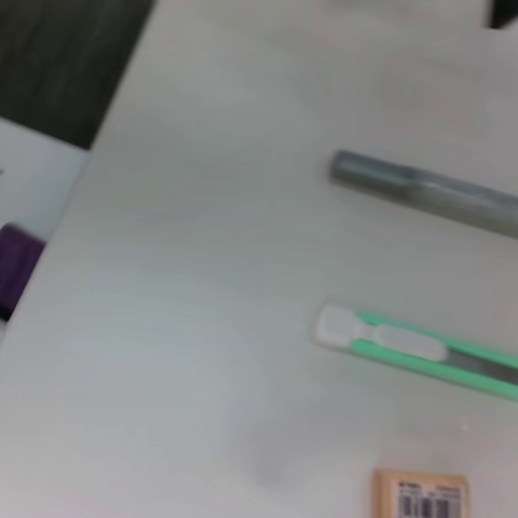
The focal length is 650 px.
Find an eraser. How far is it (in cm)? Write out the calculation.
Pixel: (422, 496)
Edges: (372, 493), (469, 493)
Apparent size = 469 - 372 = 97 px
Real size ≈ 3.5 cm
Distance from the camera = focal length × real size / apparent size = 650 × 3.5 / 97 = 23.5 cm
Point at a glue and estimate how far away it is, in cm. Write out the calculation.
Pixel: (438, 196)
Edges: (432, 213), (443, 176)
Apparent size = √((443 - 432)² + (213 - 176)²) = 39 px
Real size ≈ 1.6 cm
Distance from the camera = focal length × real size / apparent size = 650 × 1.6 / 39 = 26.7 cm
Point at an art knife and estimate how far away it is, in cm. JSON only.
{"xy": [433, 348], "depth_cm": 25.6}
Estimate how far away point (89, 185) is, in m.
0.268
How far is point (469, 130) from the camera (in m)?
0.291
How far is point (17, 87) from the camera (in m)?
1.077
